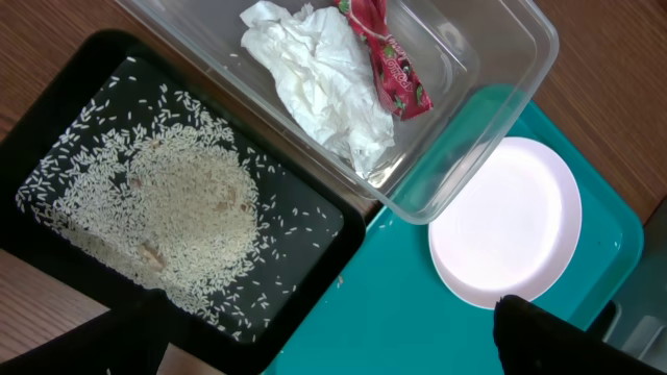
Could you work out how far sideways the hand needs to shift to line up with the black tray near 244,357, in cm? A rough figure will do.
9cm to the left
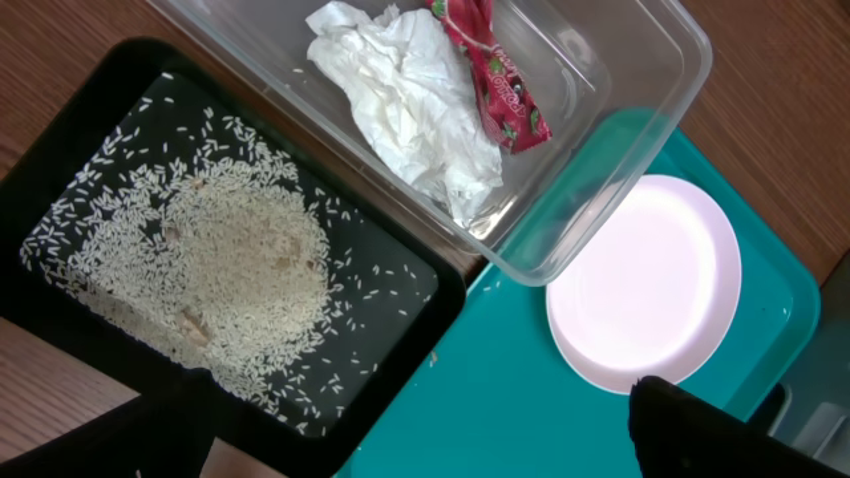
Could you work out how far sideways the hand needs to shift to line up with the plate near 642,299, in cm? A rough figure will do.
19cm to the right
